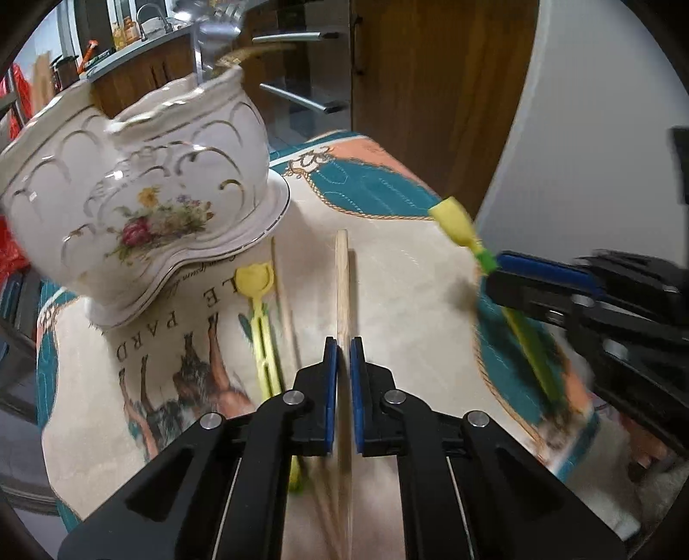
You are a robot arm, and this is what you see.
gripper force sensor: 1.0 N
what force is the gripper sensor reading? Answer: the gripper force sensor reads 1.0 N.
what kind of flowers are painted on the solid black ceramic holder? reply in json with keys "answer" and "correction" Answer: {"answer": "a bunch of red and yellow flowers", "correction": "the holder is white, not solid black"}
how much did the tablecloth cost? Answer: can't tell from a photo
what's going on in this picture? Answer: a black gripper with blue-lined jaws is over a table with a patterned cloth, where there's a floral ceramic holder, thin wooden sticks and yellow and green utensils, while another gripper is at the right.
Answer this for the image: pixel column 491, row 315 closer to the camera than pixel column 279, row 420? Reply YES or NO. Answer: NO.
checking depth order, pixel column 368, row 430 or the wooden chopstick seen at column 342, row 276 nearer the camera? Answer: Pixel column 368, row 430.
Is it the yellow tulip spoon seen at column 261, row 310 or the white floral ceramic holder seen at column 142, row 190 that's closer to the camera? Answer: The white floral ceramic holder.
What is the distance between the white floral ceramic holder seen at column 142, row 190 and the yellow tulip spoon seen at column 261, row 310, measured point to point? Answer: 96 millimetres.
